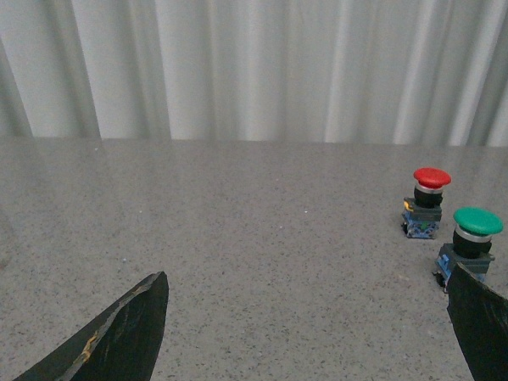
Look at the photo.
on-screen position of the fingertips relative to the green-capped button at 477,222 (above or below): Below.
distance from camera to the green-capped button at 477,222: 11.1 inches.
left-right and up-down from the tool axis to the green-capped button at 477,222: 6.5 inches right and 3.2 inches down.
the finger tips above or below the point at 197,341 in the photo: Above.
